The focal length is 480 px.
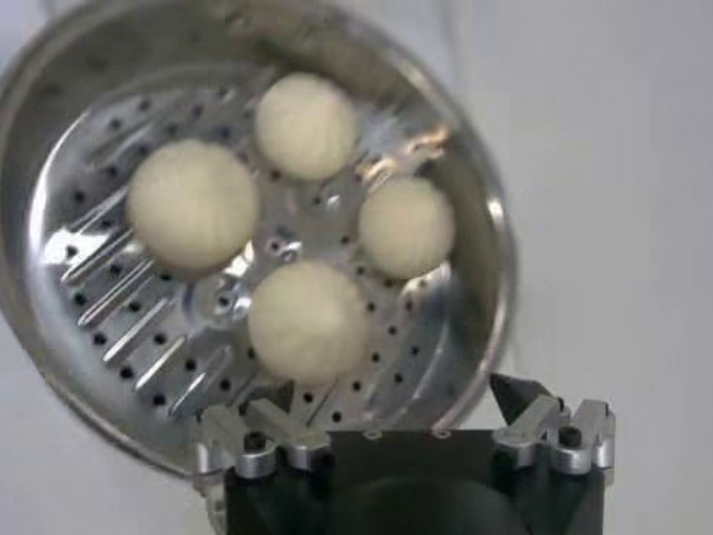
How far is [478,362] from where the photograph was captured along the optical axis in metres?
0.277

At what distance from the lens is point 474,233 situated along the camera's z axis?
1.097ft

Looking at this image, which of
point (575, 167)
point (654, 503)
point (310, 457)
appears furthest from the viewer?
point (575, 167)

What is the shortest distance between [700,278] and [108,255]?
46.2 centimetres

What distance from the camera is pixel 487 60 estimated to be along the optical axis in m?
0.625

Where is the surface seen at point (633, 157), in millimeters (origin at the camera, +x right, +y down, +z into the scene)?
(275, -109, 464)

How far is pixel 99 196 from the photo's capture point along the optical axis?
29.4 centimetres

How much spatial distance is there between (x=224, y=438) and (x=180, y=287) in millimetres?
157

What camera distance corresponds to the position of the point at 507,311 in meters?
0.293

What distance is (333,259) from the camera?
13.24 inches

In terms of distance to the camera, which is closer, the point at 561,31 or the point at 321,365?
the point at 321,365

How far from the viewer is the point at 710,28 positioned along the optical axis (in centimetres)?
40.6

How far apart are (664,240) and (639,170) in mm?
74

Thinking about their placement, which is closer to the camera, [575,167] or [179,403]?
[179,403]

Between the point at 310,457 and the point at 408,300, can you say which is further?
the point at 408,300

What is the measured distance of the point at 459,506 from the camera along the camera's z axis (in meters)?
0.126

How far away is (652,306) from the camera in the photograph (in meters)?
0.440

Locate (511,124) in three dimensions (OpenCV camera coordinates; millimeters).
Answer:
(199, -182, 605)

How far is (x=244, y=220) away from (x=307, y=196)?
6.7 centimetres

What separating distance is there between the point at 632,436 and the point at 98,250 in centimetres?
48.3

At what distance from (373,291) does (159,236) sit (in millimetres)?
146

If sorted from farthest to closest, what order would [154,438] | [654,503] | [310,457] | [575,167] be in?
1. [575,167]
2. [654,503]
3. [154,438]
4. [310,457]

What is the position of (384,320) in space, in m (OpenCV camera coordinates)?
(0.020, 0.038, 0.338)
